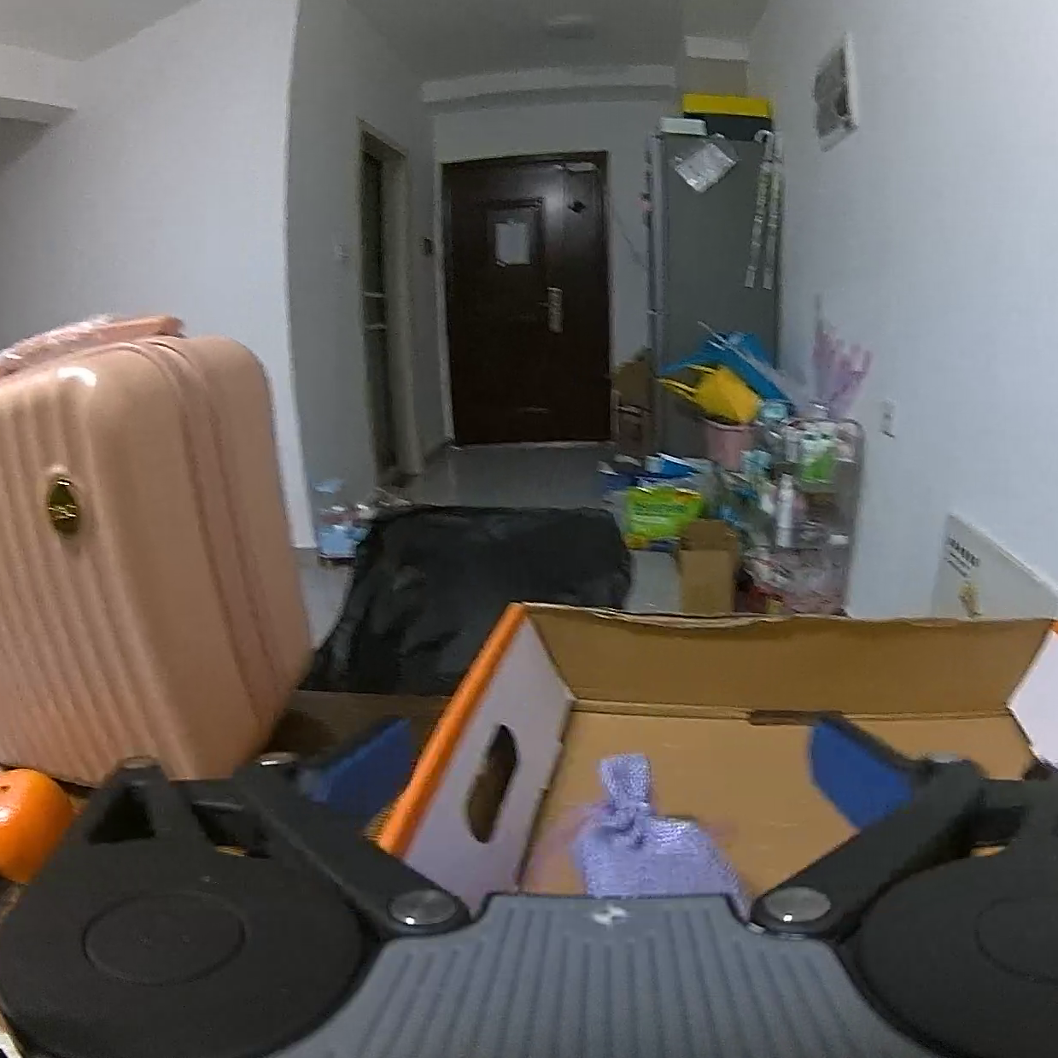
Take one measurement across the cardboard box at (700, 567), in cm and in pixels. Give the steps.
True size ≈ 18.5 cm
Edges: (678, 567), (737, 567)
Size in pixels = 737 − 678 = 59 px
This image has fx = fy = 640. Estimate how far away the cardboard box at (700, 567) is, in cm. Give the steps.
Depth = focal length × true size / size in pixels = 640 × 18.5 / 59 = 200.7 cm
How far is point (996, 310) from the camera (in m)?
0.979
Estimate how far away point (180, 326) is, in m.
0.266
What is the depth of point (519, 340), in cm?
429.8
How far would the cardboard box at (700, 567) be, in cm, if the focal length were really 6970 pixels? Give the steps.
Depth = focal length × true size / size in pixels = 6970 × 18.5 / 59 = 2185.5 cm
